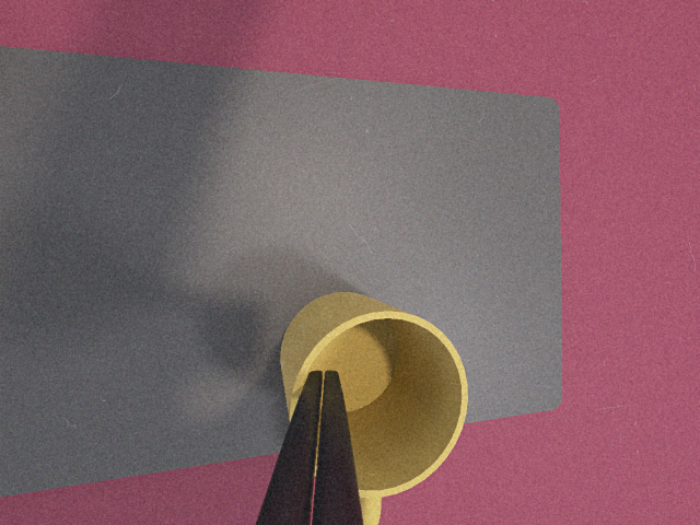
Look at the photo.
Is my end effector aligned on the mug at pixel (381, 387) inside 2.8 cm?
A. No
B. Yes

A

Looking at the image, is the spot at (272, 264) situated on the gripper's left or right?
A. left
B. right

A

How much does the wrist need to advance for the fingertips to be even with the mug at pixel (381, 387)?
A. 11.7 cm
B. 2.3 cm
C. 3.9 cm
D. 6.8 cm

D

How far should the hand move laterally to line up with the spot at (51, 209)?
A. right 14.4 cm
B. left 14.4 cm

B

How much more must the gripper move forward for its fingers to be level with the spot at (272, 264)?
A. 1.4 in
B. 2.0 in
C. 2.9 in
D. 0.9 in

C

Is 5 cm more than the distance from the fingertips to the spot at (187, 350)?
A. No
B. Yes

A

